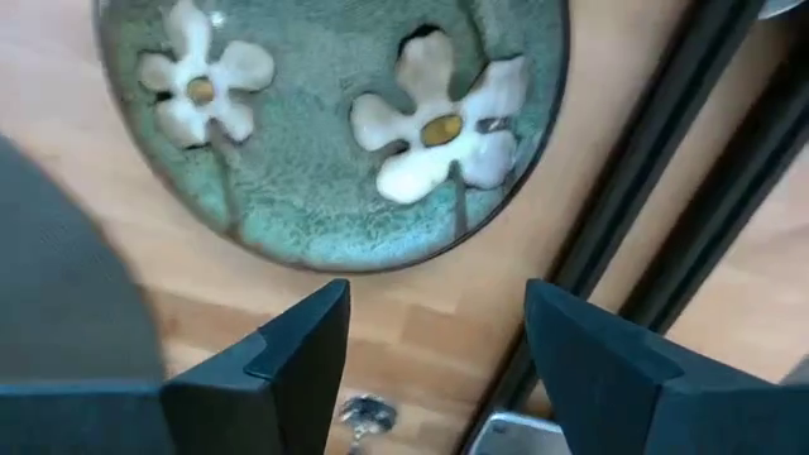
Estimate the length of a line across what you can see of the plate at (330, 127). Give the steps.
Actual size ≈ 21.8 cm
Edges: (133, 136), (549, 136)
Apparent size = 549 - 133 = 416 px
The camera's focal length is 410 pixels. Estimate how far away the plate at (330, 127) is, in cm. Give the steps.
Distance = focal length · actual size / apparent size = 410 · 21.8 / 416 = 21.5 cm
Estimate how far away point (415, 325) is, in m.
0.27
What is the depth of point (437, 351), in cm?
28.0
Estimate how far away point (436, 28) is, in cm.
19.4
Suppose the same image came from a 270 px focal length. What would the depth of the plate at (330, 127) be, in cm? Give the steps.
Distance = focal length · actual size / apparent size = 270 · 21.8 / 416 = 14.1 cm
